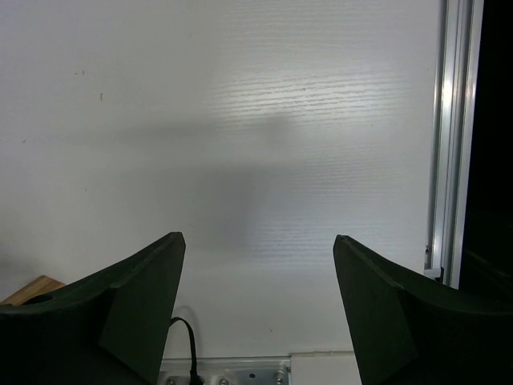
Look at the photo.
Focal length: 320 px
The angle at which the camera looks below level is 77 deg.
